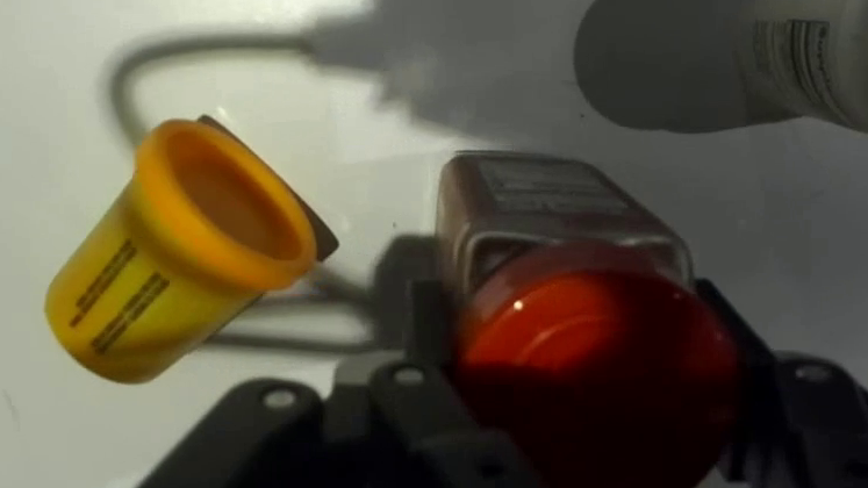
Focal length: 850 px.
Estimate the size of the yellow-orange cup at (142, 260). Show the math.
Real span ≈ 6.7 cm
Opposite edges: (50, 323), (272, 172)
Span in the image = sqrt((272 - 50)^2 + (323 - 172)^2) = 268 px
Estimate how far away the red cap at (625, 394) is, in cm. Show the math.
Real span ≈ 4.6 cm
Opposite edges: (499, 271), (707, 474)
Span in the image = sqrt((707 - 499)^2 + (474 - 271)^2) = 291 px
Depth = focal length * real span / span in the image = 850 * 4.6 / 291 = 13.4 cm
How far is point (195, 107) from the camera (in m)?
0.232
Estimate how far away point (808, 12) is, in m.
0.186
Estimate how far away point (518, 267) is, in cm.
14.2
